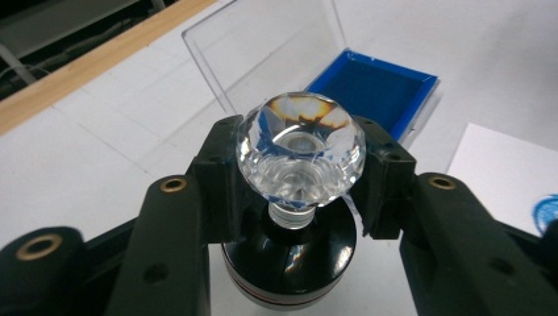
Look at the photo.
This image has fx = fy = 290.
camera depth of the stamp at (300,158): 8.0 centimetres.
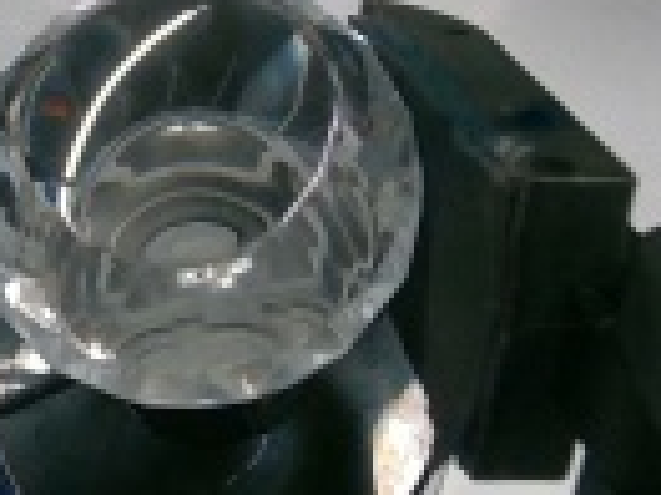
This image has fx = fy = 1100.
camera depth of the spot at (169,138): 9.9 centimetres.
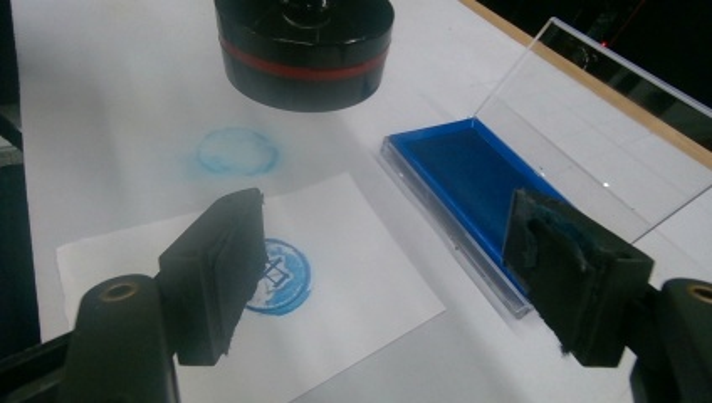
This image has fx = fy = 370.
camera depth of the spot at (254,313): 16.3 centimetres.
